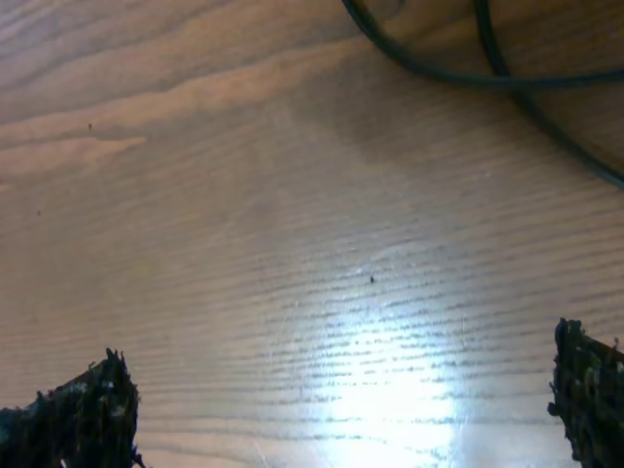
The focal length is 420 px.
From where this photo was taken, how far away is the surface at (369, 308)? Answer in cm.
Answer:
19.2
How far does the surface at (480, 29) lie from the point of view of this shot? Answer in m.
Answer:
0.157
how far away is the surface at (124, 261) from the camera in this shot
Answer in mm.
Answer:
237
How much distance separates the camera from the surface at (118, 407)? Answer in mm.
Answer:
92
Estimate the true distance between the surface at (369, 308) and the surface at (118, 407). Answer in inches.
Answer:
4.7
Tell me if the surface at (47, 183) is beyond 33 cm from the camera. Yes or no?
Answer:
No
